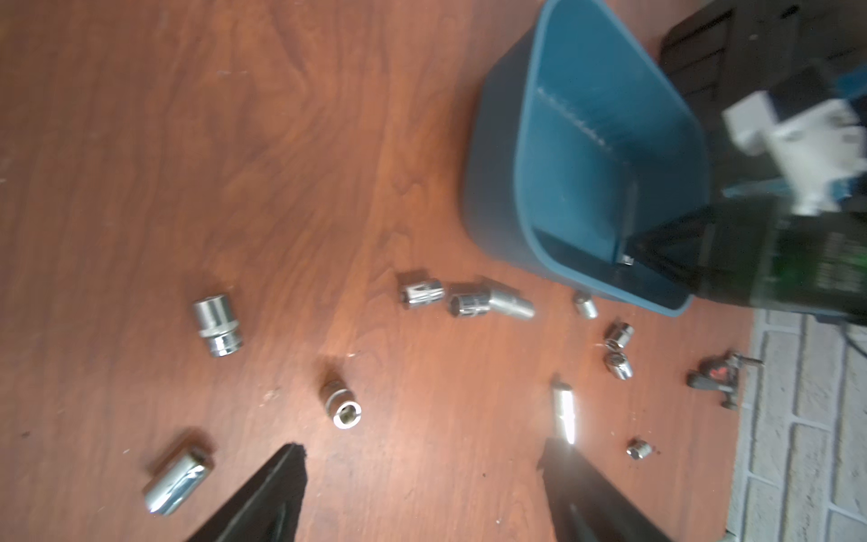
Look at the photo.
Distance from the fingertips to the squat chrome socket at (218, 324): 0.11 metres.
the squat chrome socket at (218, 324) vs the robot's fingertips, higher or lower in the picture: Higher.
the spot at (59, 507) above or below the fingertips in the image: Below.
